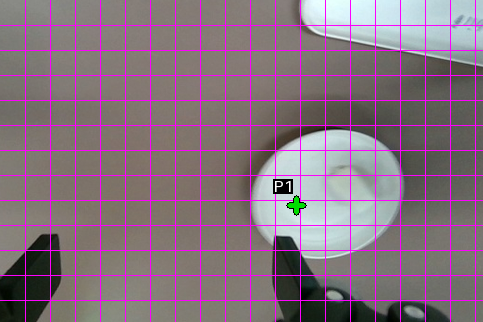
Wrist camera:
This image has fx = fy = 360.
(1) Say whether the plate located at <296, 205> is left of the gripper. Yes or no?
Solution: No
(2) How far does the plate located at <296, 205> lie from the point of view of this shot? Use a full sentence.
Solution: Measured from the camera, the plate located at <296, 205> is 20.3 in away.
